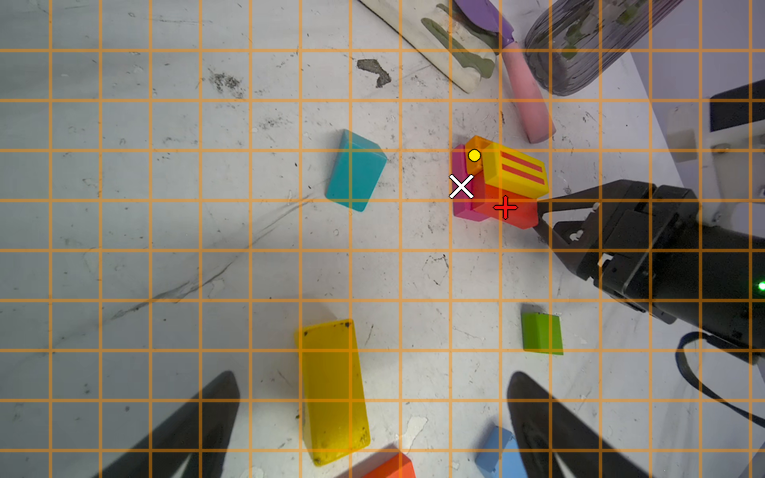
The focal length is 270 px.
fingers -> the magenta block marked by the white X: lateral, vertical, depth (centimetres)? 7.6 cm right, 2.0 cm up, 16.0 cm forward.
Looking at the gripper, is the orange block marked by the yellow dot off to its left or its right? Right.
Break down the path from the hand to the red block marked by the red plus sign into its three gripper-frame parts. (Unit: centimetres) 10.8 cm right, 0.9 cm up, 14.2 cm forward.
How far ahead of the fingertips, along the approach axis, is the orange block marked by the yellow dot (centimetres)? 16.3 cm.
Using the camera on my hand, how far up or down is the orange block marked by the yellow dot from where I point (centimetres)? 4.3 cm up.
